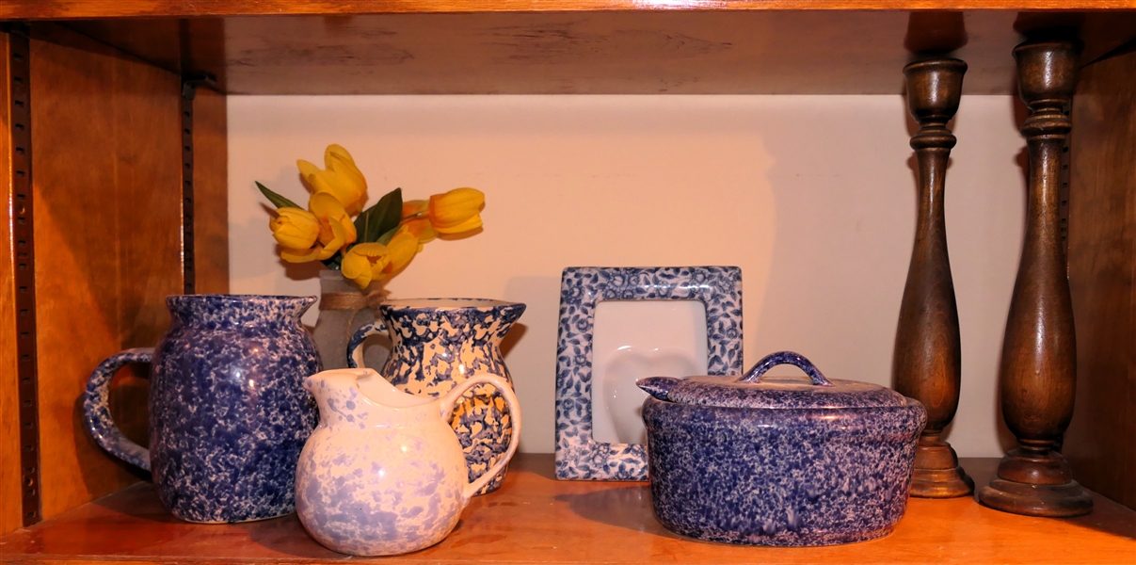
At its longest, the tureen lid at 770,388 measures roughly 22.0cm.
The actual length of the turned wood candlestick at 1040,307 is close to 42.6cm.
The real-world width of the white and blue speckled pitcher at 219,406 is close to 20.5cm.
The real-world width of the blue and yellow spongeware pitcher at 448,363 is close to 18.4cm.
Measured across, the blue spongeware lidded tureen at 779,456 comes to 21.6cm.
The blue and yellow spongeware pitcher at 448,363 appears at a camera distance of 112.6cm.
